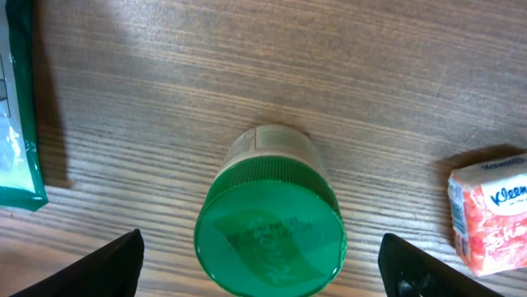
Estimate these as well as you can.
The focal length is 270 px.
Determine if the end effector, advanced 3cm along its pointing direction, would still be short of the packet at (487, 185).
yes
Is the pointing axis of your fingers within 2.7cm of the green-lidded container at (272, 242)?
yes
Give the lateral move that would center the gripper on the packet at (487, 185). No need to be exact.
right 14cm
